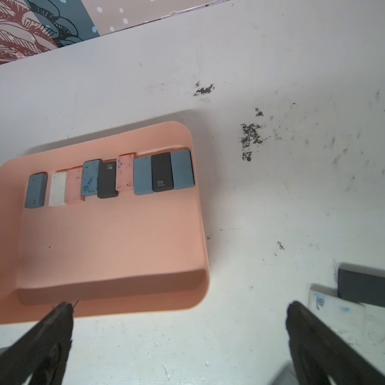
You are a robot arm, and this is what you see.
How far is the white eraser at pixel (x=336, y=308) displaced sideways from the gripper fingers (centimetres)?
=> 14.5 cm right
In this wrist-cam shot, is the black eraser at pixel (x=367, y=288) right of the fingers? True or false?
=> true
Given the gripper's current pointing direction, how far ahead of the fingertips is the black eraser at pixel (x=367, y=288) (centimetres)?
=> 8.0 cm
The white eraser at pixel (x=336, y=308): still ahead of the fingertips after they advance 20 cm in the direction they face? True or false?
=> false
